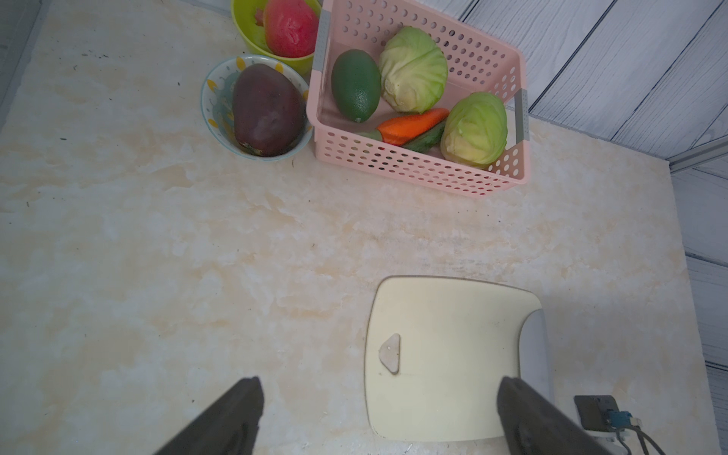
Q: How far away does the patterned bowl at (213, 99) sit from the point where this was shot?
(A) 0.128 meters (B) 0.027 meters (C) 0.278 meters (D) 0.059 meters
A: C
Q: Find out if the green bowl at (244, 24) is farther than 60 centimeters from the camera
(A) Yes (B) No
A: B
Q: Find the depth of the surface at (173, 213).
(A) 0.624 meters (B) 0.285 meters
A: B
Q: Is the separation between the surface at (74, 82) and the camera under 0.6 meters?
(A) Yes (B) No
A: A
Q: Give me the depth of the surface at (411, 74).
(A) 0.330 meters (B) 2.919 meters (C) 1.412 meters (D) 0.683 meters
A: A
